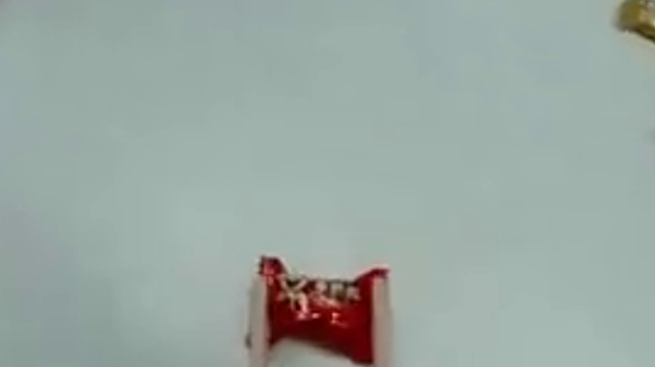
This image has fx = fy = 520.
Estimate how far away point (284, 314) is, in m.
0.159
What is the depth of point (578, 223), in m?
0.170
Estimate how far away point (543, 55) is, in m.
0.209
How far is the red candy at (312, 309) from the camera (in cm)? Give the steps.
Physical size ≈ 3.3 cm
Edges: (267, 305), (372, 316)
Size in the image = √((372 − 267)² + (316 − 305)²) = 106 px
Distance = focal length × physical size ÷ size in the image = 520 × 3.3 ÷ 106 = 16.2 cm
